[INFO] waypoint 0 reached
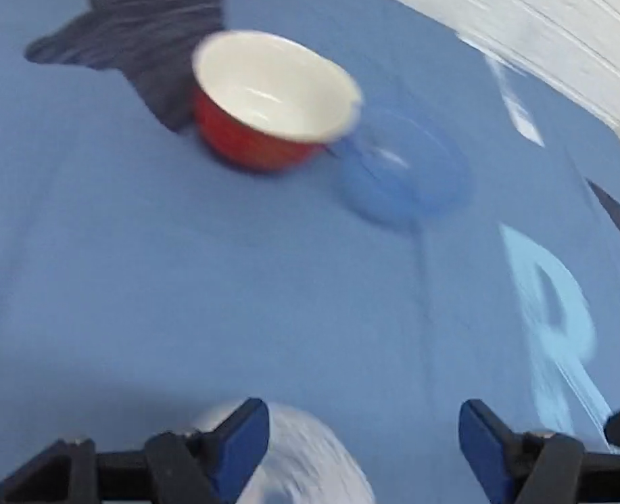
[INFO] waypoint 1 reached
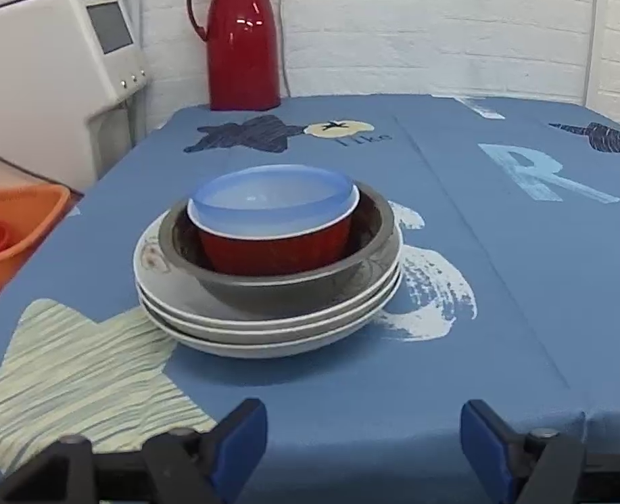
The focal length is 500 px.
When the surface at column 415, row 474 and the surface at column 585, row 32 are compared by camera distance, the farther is the surface at column 585, row 32.
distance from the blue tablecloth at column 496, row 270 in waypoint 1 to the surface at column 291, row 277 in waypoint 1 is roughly nineteen centimetres
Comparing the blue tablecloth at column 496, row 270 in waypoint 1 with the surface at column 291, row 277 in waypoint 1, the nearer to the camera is the surface at column 291, row 277 in waypoint 1.
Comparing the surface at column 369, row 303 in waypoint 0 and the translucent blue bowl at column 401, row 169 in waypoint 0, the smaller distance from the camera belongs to the surface at column 369, row 303 in waypoint 0.
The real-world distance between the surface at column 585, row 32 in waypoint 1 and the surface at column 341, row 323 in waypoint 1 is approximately one hundred four centimetres.
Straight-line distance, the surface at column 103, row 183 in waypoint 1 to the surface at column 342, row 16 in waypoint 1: sixty-one centimetres.
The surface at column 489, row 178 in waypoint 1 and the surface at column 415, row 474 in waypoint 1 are forty-one centimetres apart.
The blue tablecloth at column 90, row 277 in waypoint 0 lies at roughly twenty-five centimetres from the camera.
